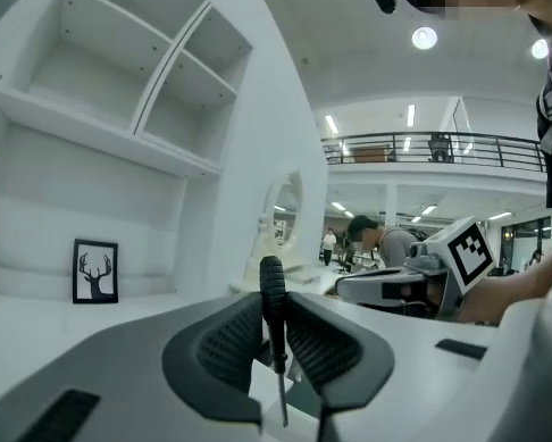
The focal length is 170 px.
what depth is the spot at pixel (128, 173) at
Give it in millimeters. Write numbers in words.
Five hundred fourteen millimetres.
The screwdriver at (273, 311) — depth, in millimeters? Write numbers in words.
One hundred two millimetres.
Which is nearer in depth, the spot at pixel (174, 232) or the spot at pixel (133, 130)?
The spot at pixel (133, 130).
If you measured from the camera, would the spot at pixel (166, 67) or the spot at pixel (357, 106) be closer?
The spot at pixel (166, 67).
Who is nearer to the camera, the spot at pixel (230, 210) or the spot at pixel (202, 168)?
The spot at pixel (202, 168).
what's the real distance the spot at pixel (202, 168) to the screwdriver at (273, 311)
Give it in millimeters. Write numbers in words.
Five hundred thirty-three millimetres.
